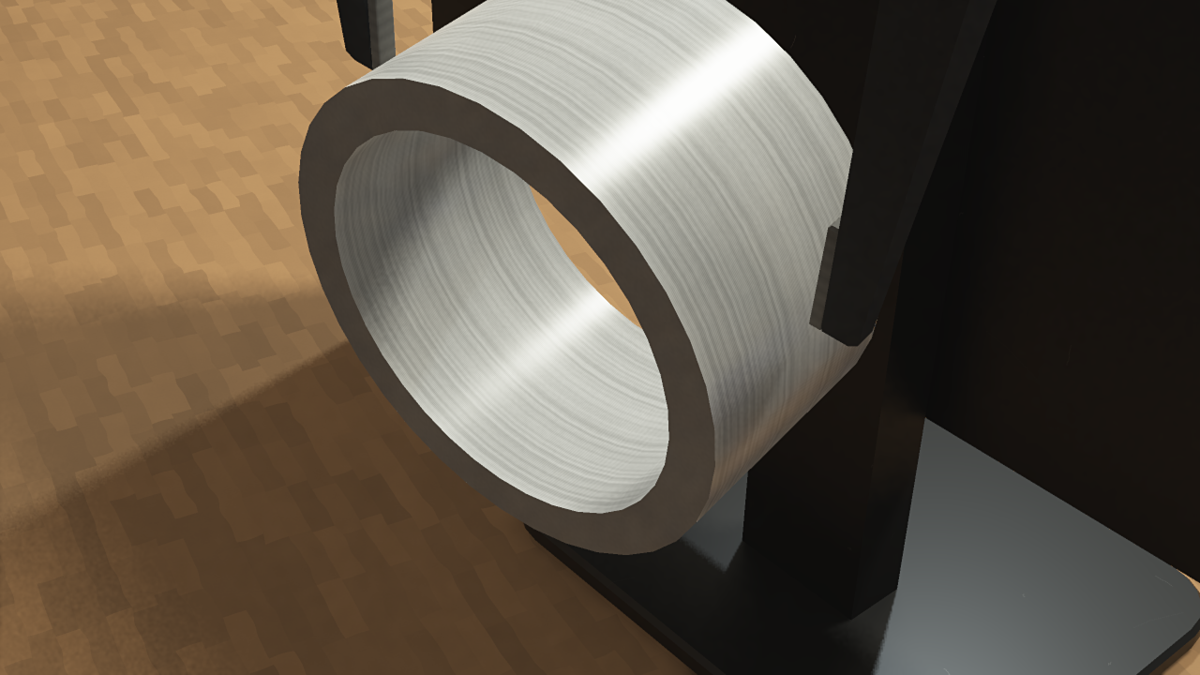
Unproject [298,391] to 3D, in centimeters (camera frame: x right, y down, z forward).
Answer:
(-13.1, 2.3, 68.6)

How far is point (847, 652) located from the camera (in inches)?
21.57

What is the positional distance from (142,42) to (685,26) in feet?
2.637

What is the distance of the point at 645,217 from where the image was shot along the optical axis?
230 millimetres

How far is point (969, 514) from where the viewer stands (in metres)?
0.609

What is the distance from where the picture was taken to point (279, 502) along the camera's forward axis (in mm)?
625

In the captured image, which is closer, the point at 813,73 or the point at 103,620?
the point at 813,73

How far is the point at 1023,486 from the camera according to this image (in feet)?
2.045

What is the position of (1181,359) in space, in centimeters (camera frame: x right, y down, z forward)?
(16.4, 0.6, 44.3)

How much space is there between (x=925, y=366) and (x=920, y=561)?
0.342 ft

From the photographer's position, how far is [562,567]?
59.6cm

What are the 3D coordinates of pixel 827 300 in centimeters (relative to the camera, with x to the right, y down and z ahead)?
(3.5, -0.6, 24.0)

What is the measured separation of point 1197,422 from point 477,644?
0.257m

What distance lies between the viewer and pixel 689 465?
0.250 m

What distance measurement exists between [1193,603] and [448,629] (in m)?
0.270

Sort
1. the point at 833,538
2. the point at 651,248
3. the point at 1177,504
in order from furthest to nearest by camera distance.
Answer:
the point at 833,538, the point at 1177,504, the point at 651,248

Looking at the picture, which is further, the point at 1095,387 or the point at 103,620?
the point at 103,620

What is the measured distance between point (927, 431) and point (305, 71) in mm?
479

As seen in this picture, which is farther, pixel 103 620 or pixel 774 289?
pixel 103 620

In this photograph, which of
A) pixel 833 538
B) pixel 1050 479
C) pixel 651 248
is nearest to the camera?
pixel 651 248

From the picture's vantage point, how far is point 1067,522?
0.606 m

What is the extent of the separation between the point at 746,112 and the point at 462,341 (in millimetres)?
86

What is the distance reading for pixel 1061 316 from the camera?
18.51 inches
